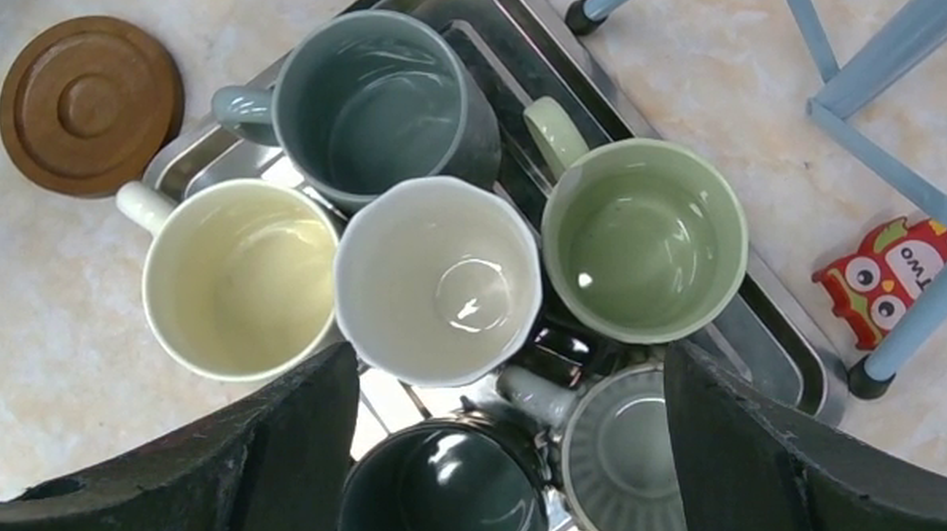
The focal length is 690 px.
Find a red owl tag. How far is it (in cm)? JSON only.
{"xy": [877, 279], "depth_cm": 35.1}
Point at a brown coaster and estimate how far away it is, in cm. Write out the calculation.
Pixel: (89, 100)
Opposite edges: (27, 177), (147, 34)
Apparent size = √((147 - 27)² + (177 - 34)²) = 187 px
Real size ≈ 10.9 cm
Distance from the camera = focal length · real size / apparent size = 690 · 10.9 / 187 = 40.2 cm
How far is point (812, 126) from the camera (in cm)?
38.1
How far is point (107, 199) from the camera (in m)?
0.41
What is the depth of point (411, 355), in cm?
28.0
